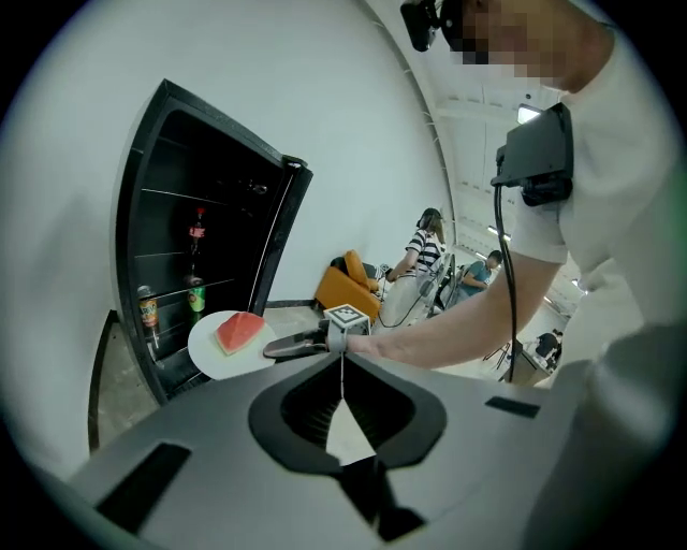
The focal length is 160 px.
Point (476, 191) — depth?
~2.33 m

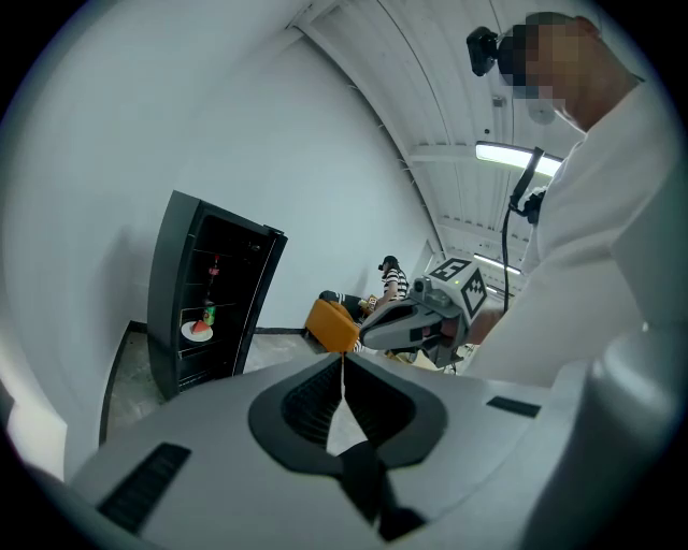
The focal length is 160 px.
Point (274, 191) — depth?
~1.11 m

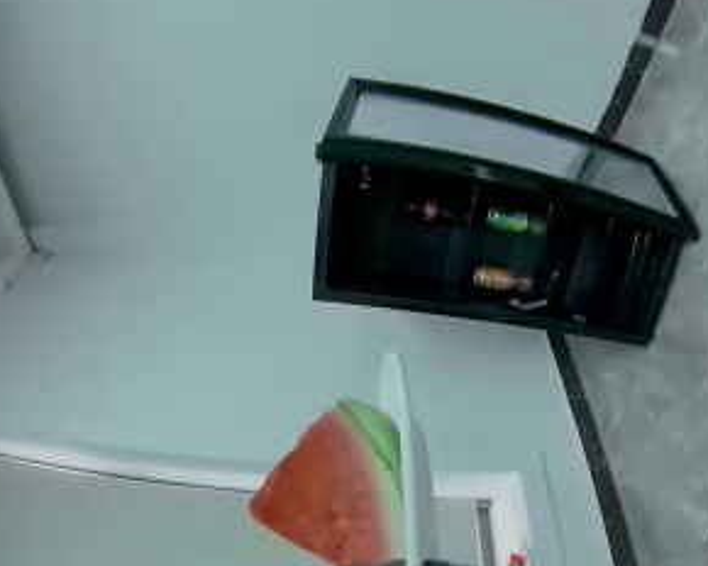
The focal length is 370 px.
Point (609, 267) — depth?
~0.96 m

